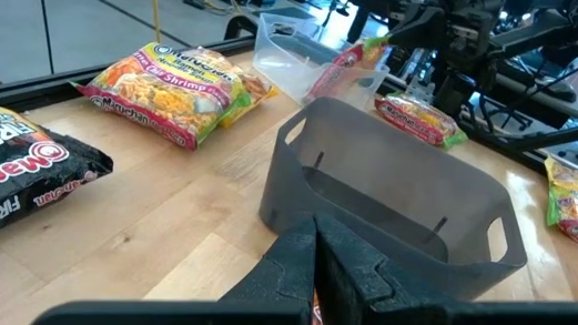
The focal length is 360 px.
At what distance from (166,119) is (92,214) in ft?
0.373

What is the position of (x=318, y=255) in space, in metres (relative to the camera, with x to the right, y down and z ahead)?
(0.007, 0.023, 0.087)

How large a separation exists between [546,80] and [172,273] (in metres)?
1.194

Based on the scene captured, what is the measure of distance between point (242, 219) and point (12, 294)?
0.161m

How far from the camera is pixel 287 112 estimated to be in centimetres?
50.3

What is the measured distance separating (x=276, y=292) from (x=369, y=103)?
24.21 inches

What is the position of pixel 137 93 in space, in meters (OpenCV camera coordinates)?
(-0.144, -0.065, 0.338)

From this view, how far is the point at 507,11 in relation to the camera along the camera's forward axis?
56.9cm

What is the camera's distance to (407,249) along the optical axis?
0.800 ft

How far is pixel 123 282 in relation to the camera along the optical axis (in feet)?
0.724

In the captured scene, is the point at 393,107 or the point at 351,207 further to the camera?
the point at 393,107

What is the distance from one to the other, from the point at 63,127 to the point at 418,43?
468 mm

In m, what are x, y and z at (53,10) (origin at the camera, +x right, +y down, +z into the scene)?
(-1.730, -1.118, 2.611)

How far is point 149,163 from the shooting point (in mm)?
318

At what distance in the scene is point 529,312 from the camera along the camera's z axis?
0.035 meters

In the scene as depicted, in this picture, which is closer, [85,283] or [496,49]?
[85,283]

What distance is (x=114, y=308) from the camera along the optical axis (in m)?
0.034

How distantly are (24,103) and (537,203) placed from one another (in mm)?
657

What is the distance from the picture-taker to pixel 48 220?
0.777 ft

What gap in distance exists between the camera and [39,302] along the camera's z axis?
0.636 ft

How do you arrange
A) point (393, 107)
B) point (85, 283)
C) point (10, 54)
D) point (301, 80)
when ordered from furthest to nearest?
point (10, 54) > point (393, 107) > point (301, 80) > point (85, 283)

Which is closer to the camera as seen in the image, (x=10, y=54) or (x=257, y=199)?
(x=257, y=199)

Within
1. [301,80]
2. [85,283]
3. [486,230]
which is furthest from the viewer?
[301,80]
